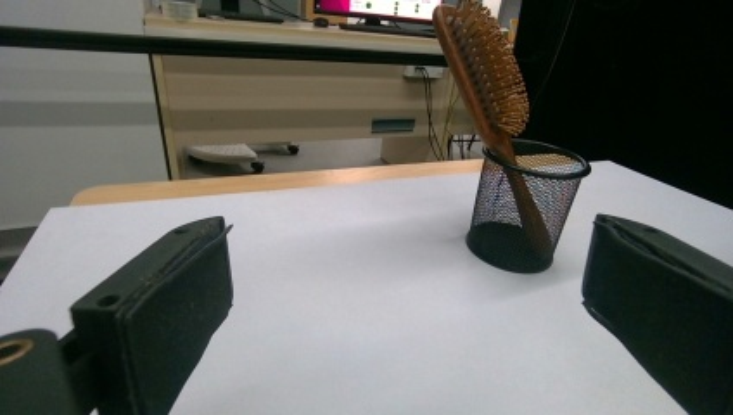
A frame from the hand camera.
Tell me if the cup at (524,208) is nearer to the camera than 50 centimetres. Yes
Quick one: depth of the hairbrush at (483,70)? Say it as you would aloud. Thirty centimetres
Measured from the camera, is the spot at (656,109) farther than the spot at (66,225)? Yes
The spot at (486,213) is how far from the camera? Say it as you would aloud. Thirty-four centimetres
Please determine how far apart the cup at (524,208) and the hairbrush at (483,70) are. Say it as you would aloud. Twelve centimetres
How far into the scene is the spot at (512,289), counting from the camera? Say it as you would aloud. Thirty-one centimetres
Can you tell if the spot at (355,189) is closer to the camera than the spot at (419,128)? Yes
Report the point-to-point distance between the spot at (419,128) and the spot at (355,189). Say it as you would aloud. One hundred thirty-three centimetres
